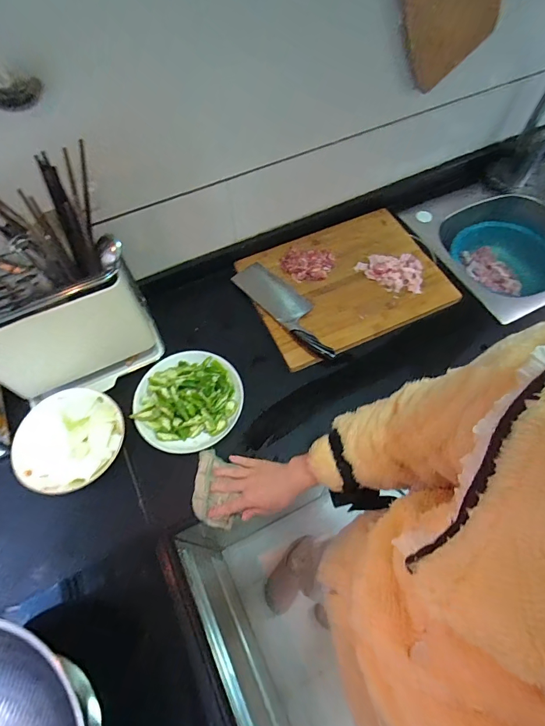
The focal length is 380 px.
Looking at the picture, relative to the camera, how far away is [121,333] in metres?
0.685

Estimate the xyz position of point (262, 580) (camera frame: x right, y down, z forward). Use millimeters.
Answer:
(-32, 722, 1267)

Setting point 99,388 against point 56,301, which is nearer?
point 56,301

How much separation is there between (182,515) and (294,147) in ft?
3.188

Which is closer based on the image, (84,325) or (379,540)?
(379,540)

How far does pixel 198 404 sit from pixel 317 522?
817 mm

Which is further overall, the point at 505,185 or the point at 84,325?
the point at 505,185

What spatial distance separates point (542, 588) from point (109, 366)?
2.346 feet

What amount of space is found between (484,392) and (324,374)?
0.472 meters

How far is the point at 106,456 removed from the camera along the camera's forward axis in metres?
0.634

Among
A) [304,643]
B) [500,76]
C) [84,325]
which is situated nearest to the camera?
[84,325]

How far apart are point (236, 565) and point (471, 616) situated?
1.181m

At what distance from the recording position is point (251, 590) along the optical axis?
124.3 cm

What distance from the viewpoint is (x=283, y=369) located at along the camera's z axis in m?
0.750

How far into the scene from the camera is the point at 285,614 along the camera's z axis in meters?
1.255

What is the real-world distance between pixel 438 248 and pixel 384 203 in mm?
175

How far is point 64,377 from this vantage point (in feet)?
2.284

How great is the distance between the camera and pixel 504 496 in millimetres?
206

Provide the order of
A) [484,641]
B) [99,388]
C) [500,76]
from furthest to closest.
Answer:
[500,76]
[99,388]
[484,641]

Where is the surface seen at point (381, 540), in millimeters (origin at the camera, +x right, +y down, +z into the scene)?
(104, 169, 365)

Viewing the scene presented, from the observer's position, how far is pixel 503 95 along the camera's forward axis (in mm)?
870

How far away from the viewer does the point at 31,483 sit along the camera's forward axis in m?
0.619

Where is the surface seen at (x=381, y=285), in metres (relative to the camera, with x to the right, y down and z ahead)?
(0.233, -0.166, 0.822)
